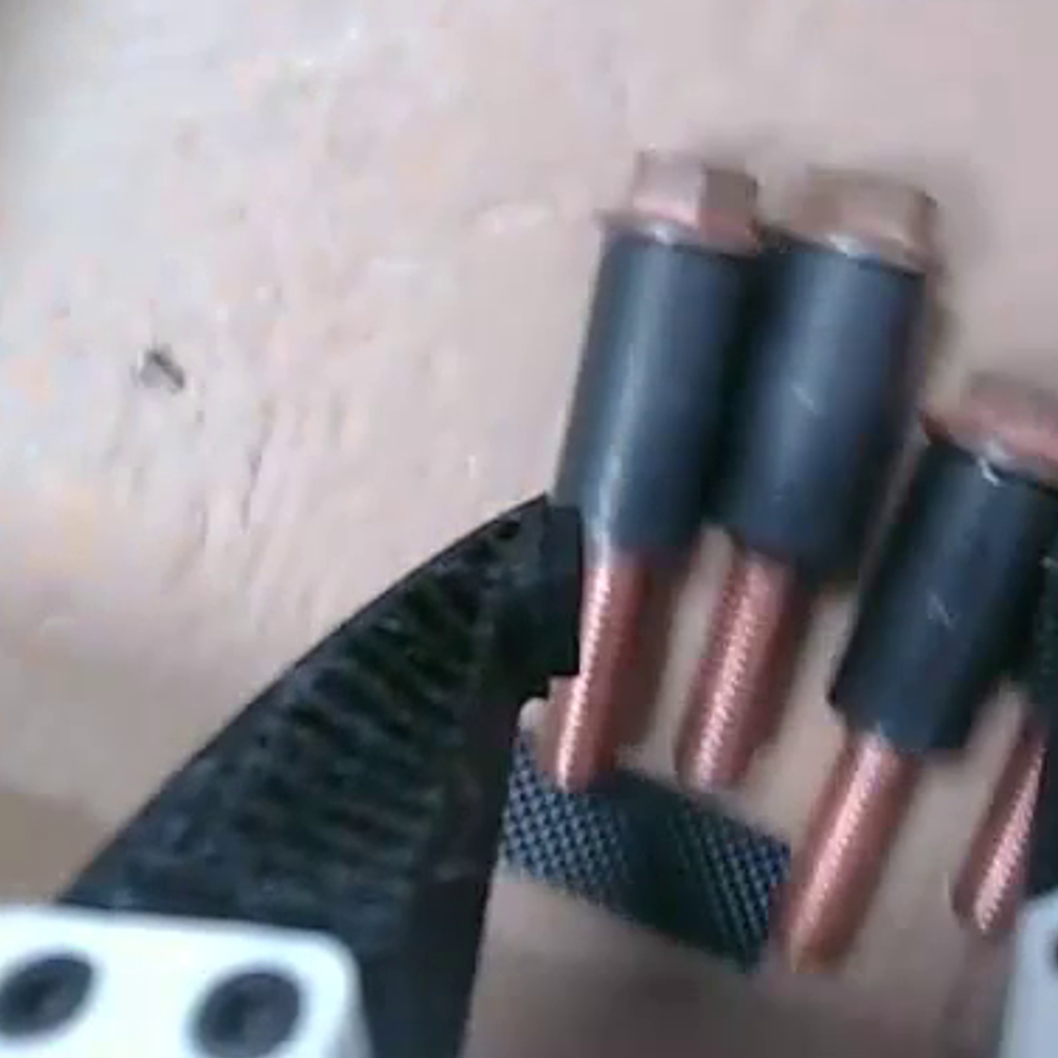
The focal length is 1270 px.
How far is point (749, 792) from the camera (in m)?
0.158
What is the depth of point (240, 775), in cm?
9.4
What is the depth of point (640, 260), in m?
0.141
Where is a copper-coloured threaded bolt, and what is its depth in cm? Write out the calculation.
Pixel: (853, 825)
Opposite edges: (799, 970), (886, 741)
Size in pixels = sqrt((886 - 799)^2 + (970 - 741)^2) = 245 px
Real size: about 3.1 cm
Distance = focal length * real size / size in pixels = 1270 * 3.1 / 245 = 16.1 cm
